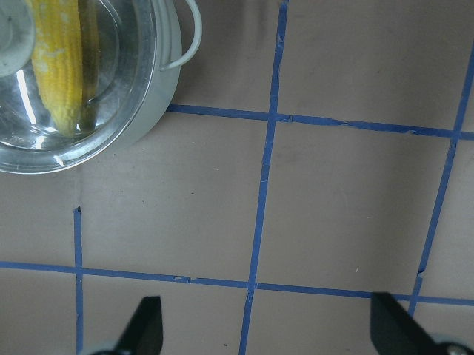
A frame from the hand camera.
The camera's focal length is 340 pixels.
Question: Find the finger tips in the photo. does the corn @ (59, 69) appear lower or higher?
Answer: Higher.

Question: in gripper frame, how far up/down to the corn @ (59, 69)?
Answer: 14.2 cm up.

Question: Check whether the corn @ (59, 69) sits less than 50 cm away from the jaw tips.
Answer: Yep.

